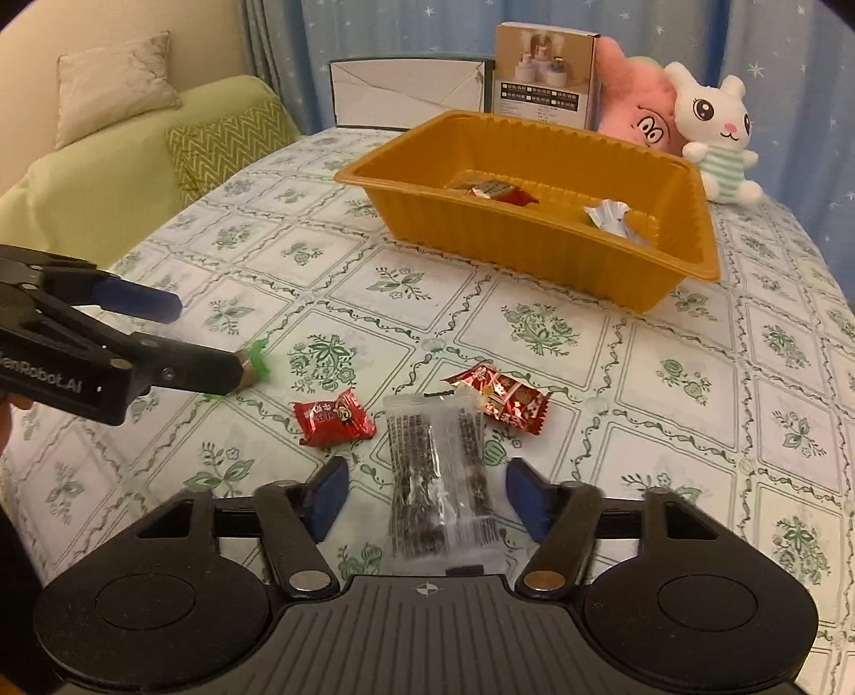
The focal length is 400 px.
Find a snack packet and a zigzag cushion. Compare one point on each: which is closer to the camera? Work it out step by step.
Snack packet: at (327, 423), depth ~ 18.1 cm
Zigzag cushion: at (209, 153), depth ~ 94.4 cm
Compare the depths: 18.1 < 94.4
Closer: snack packet
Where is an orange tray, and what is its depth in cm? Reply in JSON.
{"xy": [568, 167], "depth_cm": 34.7}
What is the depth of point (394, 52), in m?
0.82
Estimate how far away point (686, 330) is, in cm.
23.5
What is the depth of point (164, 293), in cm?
19.7
